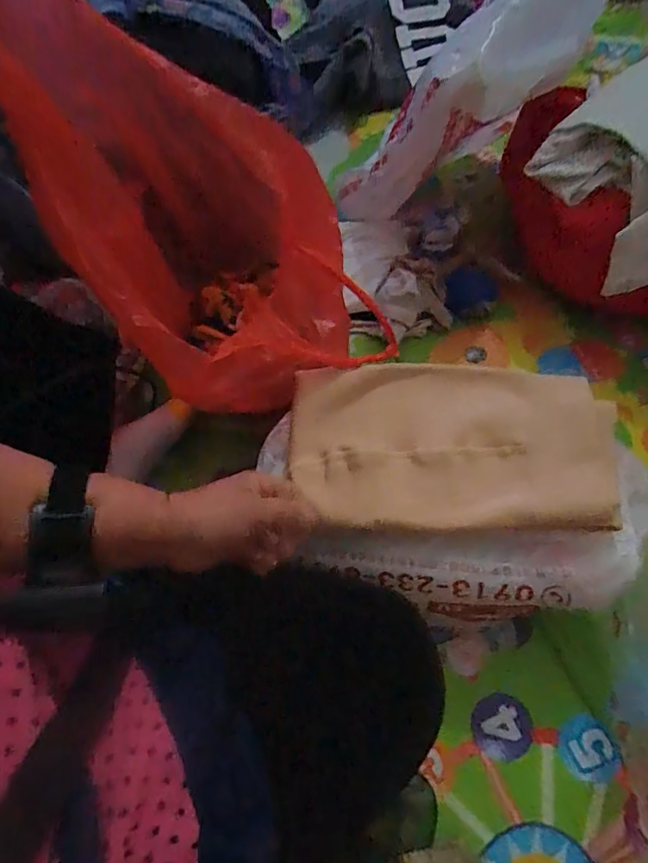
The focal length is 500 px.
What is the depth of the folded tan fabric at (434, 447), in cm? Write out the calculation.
Edges: (289, 451), (616, 451)
Actual span ≈ 29.0 cm
Apparent span = 616 − 289 = 327 px
Distance from the camera = focal length × actual span / apparent span = 500 × 29.0 / 327 = 44.3 cm
